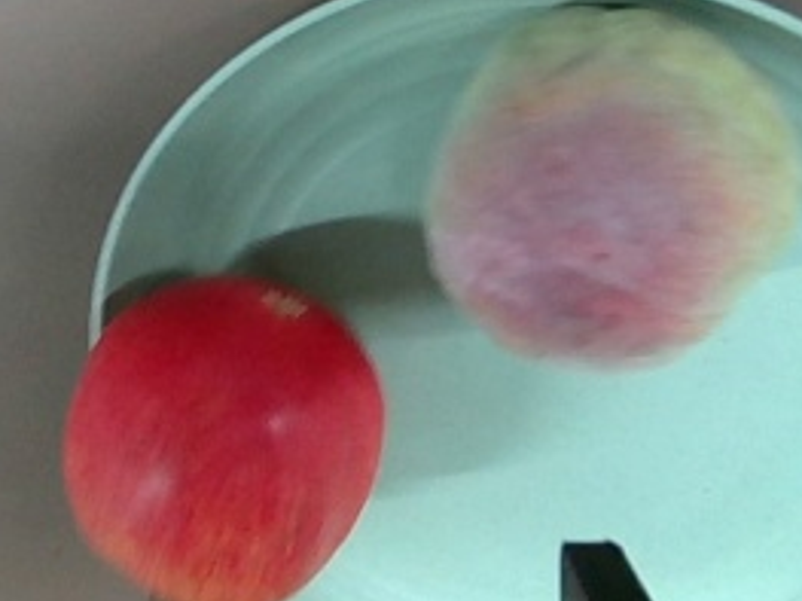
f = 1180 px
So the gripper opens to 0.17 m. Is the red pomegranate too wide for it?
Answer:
No
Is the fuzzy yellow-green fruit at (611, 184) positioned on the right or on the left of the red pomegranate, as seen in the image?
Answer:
Right
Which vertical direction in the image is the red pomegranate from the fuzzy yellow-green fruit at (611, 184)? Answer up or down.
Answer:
Down
